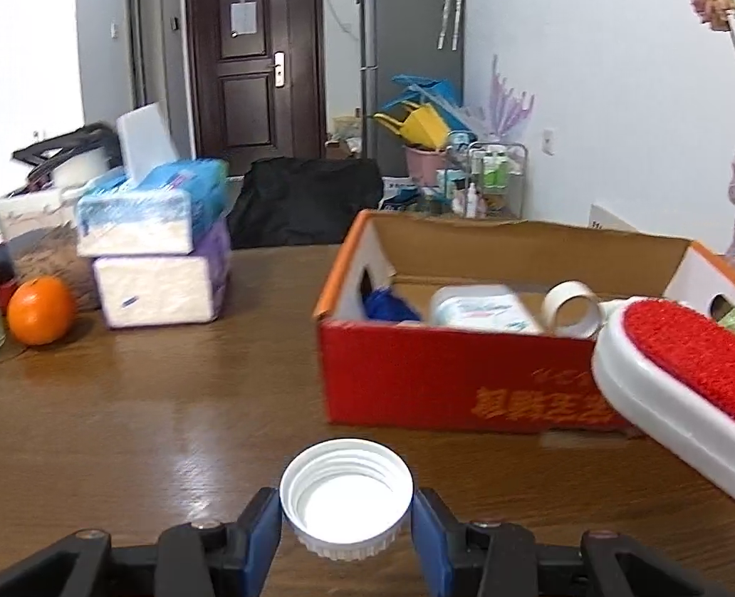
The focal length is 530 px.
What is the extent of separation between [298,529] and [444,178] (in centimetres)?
239.6

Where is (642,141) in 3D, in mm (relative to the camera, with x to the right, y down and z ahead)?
(721, -434, 1234)

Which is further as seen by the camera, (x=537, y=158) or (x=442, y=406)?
(x=537, y=158)

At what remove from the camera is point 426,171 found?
267.6 cm

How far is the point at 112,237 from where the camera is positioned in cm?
39.9

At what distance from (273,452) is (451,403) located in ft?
0.35

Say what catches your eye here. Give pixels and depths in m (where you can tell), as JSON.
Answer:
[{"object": "wooden bench", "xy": [137, 422], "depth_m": 0.314}, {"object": "white bottle cap", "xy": [347, 506], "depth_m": 0.148}, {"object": "orange", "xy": [42, 320], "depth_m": 0.393}, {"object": "clear tub", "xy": [38, 245]}, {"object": "white flat container", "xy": [476, 308], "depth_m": 0.357}, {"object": "red cardboard box", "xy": [459, 380], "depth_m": 0.289}]

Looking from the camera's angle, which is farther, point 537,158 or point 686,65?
point 537,158

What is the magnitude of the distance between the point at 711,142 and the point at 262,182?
1.37 metres

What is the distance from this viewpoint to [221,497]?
0.26m

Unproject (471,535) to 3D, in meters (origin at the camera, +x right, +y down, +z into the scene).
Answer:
(0.022, 0.048, 0.101)

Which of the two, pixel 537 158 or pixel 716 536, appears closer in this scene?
pixel 716 536

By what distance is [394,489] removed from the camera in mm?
150

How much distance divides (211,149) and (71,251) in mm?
4453

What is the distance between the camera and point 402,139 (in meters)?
2.85

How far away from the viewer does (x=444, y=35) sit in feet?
9.06

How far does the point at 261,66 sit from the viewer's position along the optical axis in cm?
429.3

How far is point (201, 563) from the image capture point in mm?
80
